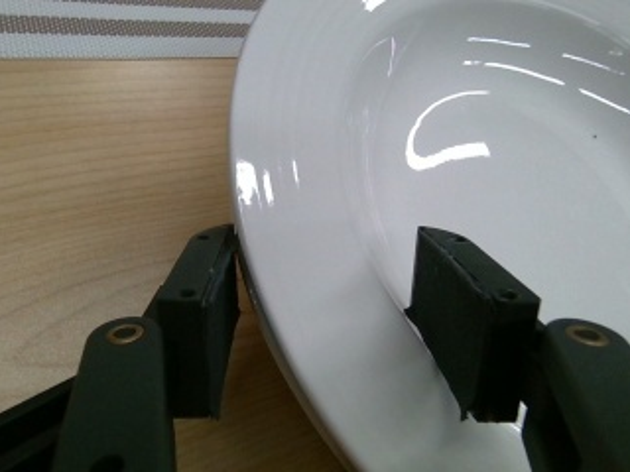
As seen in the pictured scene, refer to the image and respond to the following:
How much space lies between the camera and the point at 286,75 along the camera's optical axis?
102mm

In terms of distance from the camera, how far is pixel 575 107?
0.619 ft

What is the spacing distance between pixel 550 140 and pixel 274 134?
0.144 m

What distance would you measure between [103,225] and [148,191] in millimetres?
20

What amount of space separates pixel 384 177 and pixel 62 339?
107 mm

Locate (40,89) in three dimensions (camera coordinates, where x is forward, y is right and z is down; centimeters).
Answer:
(14.9, -10.0, -5.4)

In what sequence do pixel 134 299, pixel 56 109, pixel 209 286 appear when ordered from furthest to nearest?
pixel 56 109
pixel 134 299
pixel 209 286

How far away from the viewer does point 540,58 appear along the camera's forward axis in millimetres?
181

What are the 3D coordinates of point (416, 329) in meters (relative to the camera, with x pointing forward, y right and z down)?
(0.093, 0.021, 0.020)

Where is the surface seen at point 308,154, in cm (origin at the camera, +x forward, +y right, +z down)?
(9.8, -0.2, -1.9)

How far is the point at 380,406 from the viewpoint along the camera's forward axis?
3.10 inches

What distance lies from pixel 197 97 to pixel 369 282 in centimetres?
12.2

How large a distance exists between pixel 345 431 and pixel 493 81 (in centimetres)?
15.9

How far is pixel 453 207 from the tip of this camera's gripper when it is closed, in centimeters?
7.2

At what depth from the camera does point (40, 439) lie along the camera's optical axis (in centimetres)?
5.6

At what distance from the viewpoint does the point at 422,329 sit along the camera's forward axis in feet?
0.296

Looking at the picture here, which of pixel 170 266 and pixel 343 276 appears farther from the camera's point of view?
pixel 170 266

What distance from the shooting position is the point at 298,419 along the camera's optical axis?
0.123m

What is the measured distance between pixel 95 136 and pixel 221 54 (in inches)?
3.02

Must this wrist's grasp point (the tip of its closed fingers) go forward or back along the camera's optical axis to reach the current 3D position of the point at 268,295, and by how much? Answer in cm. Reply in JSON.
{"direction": "back", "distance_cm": 3.1}

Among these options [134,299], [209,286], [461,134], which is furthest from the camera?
[461,134]

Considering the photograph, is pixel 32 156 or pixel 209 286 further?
pixel 32 156

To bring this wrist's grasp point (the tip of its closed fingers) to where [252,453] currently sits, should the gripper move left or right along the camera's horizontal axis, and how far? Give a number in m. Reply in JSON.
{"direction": "left", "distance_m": 0.020}

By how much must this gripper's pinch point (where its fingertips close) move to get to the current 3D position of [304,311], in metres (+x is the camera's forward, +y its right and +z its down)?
(-0.029, -0.005, 0.007)

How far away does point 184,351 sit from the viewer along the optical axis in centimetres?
6.9

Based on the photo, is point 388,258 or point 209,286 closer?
point 209,286

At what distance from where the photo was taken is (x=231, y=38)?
20.3 centimetres
